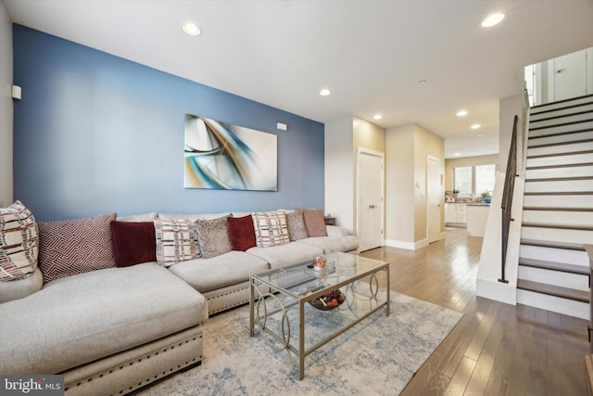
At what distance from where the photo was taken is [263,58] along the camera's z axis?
2.54 m

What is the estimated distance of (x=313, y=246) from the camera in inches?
123

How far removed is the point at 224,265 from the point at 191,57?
2236mm

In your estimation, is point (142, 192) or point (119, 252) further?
point (142, 192)

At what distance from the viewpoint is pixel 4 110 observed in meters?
1.83

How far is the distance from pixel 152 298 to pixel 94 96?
2242 mm

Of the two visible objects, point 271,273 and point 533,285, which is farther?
point 533,285

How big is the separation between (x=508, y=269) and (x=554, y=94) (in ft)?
15.8

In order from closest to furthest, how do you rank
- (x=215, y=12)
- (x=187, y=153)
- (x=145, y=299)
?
(x=145, y=299)
(x=215, y=12)
(x=187, y=153)

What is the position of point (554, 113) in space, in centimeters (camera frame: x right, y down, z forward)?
(461, -151, 412)

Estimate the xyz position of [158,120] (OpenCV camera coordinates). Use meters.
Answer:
(-1.64, -0.93, 2.74)

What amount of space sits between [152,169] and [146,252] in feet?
3.36

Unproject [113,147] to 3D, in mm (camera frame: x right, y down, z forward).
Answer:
(-1947, -532, 2451)

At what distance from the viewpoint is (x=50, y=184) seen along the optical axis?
217 cm

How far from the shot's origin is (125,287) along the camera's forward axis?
1538 millimetres

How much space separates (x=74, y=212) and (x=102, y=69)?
1.51 meters

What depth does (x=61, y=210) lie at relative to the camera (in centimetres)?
221

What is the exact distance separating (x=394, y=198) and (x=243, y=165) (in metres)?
3.39

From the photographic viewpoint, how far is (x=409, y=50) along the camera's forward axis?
2383mm

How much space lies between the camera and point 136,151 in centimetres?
259

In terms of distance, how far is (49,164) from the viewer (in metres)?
2.17

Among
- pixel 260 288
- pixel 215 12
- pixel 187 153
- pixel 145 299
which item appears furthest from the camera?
pixel 187 153
